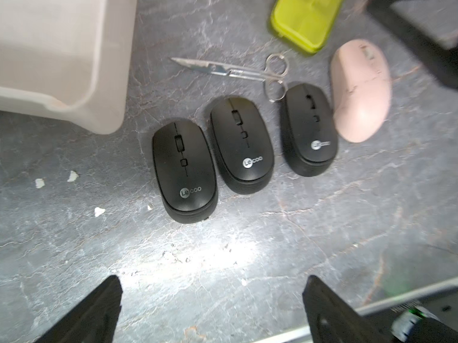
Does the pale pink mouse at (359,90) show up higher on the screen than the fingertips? Yes.
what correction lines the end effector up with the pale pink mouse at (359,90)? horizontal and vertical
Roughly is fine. 16 centimeters to the right and 6 centimeters up.
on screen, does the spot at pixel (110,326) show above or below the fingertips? Below.
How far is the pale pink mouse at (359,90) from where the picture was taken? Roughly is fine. 22 centimeters.
